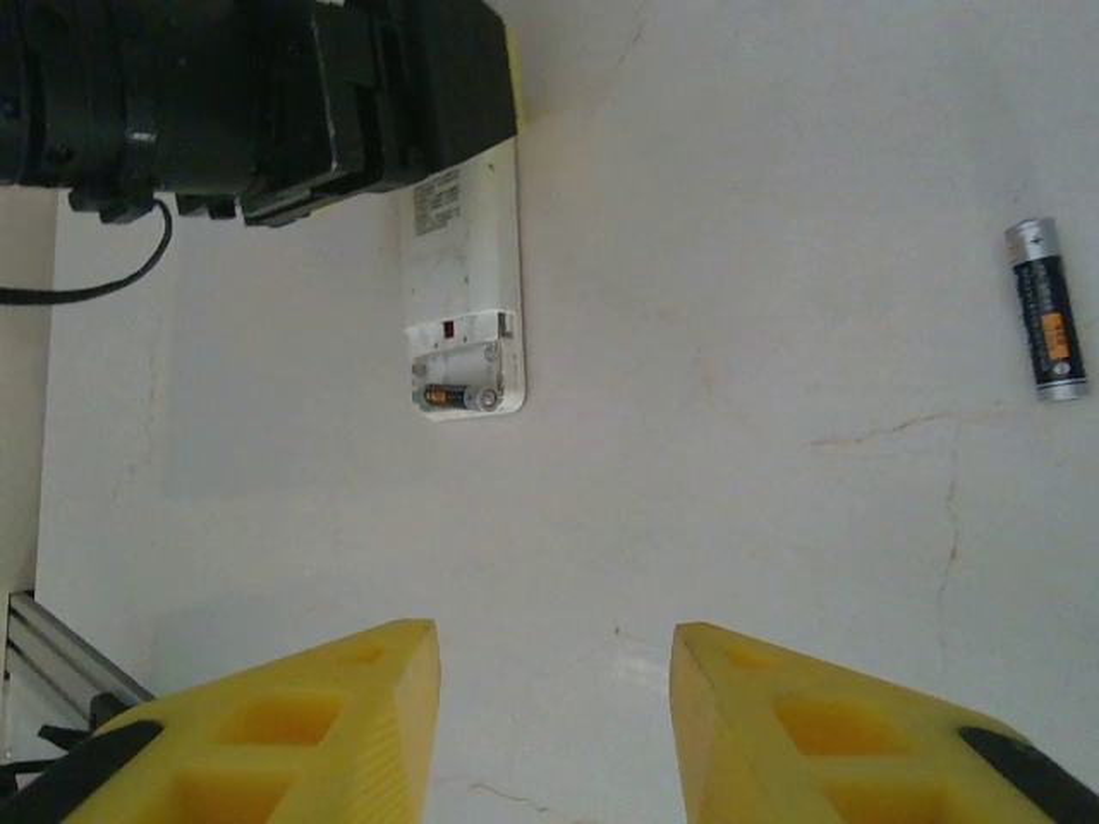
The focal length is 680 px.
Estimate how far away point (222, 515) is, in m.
0.39
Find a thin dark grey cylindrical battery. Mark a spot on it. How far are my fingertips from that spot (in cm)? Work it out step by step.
Where the fingertips would meet: at (556, 653), depth ~ 9.4 cm
Thin dark grey cylindrical battery: at (1032, 241), depth ~ 15.8 cm
Ahead = object depth - fingertip depth = 15.8 - 9.4 = 6.4 cm
Right of the fingertips ~ 11.3 cm
Down from the fingertips ~ -7.4 cm
Distance = sqrt(ahead**2 + right**2 + down**2) = sqrt(6.4**2 + 11.3**2 + (-7.4)**2) = 14.9 cm
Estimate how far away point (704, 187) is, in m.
0.21
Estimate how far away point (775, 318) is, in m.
0.20
